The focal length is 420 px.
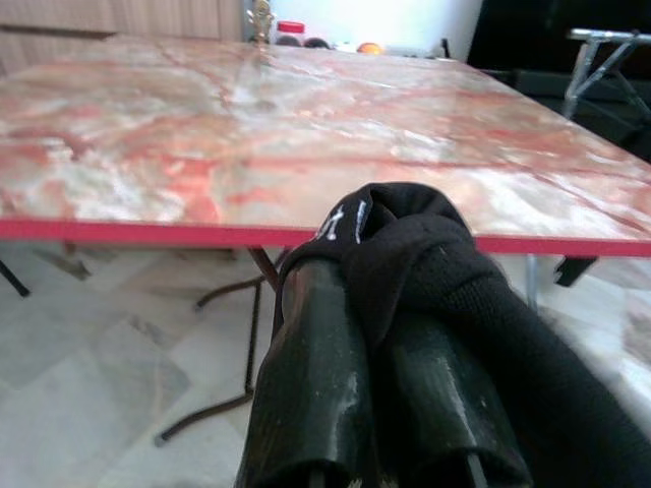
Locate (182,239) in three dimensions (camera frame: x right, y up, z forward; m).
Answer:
(-0.115, 0.004, 0.323)

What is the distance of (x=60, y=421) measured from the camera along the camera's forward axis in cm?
90.4

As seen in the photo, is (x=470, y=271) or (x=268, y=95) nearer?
(x=470, y=271)

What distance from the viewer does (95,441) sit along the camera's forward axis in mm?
873

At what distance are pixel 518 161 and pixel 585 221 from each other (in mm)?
139

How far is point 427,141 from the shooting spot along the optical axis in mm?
523

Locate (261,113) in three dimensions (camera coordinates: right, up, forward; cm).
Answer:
(-9.1, 17.8, 55.7)

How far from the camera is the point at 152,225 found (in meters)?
0.315

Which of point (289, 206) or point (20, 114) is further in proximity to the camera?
point (20, 114)

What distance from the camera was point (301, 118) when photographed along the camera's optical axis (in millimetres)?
552

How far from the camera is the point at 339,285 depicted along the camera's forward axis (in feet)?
0.240

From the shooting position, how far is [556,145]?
0.567m

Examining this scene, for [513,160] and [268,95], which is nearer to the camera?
[513,160]

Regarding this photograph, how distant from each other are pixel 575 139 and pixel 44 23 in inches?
44.94

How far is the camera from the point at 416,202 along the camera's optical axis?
0.117m

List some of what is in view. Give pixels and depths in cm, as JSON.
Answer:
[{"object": "black garment", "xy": [407, 243], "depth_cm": 6.9}]

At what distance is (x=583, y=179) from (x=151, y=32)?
991 millimetres

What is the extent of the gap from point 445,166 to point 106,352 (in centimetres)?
100.9
